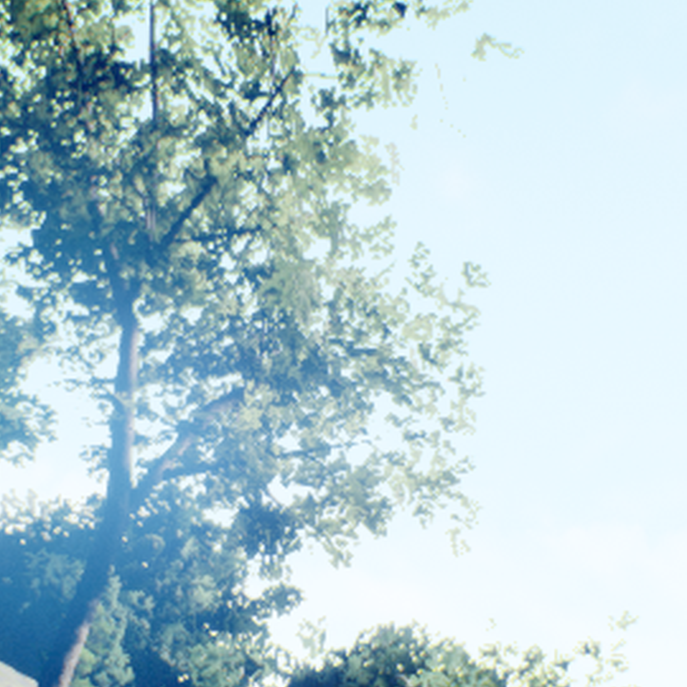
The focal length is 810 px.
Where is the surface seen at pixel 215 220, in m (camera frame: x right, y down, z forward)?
(-2.70, -2.37, 16.70)

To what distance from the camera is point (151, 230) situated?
1695cm

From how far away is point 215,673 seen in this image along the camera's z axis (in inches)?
2354

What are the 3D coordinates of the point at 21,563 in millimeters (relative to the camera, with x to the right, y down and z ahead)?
(-27300, 18777, 64509)

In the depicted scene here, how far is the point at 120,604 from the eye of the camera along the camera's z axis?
60.9m

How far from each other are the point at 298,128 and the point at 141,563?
56.8 m

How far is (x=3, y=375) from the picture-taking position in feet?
177

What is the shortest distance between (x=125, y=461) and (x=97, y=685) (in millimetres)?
49056

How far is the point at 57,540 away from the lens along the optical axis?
70.8 metres

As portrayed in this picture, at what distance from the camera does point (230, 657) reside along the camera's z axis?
195 feet

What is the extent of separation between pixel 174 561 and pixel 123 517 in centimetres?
5773

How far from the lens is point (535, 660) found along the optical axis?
47626 mm

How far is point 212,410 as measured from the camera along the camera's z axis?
19.1m

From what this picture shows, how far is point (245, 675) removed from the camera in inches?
2766

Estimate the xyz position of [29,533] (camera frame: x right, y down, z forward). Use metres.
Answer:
(-28.55, 17.36, 69.43)
